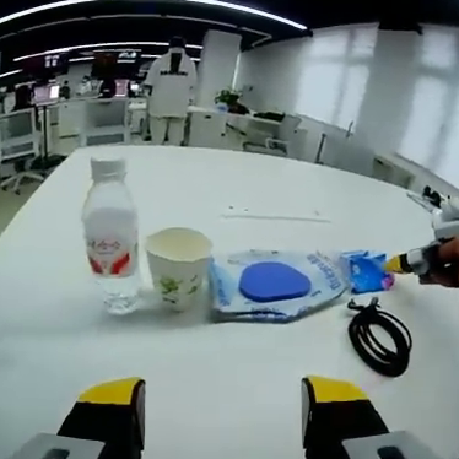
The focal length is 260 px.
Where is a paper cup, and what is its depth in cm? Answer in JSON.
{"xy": [178, 250], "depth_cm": 27.5}
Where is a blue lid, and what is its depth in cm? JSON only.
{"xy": [265, 281], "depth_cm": 35.9}
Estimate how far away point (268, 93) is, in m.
4.355
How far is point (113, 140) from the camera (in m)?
2.096
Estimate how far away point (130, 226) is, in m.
0.228
